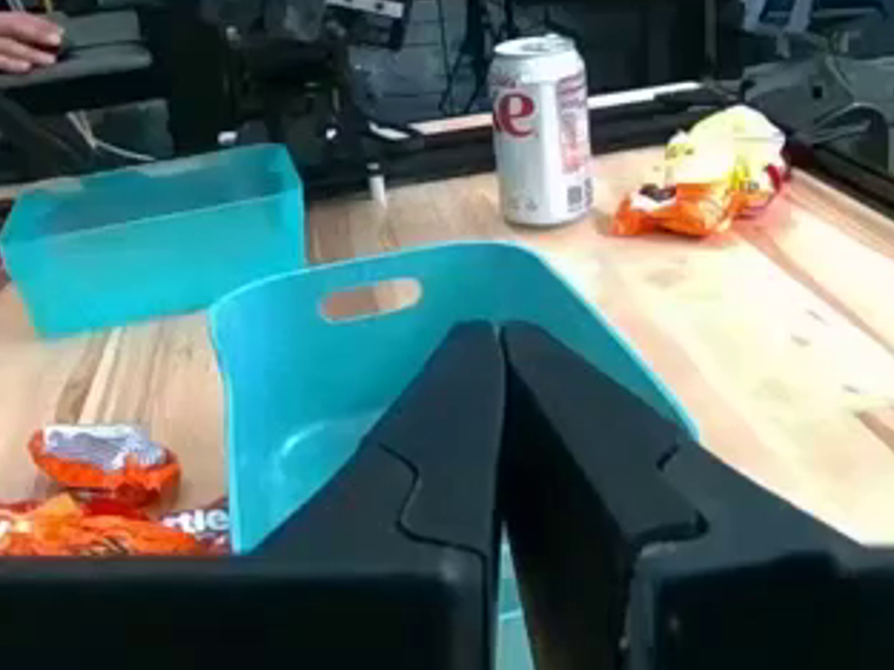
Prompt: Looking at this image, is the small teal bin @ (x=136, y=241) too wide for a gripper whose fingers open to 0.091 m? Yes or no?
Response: Yes.

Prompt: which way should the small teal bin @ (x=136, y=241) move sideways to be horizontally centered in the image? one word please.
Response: Right.

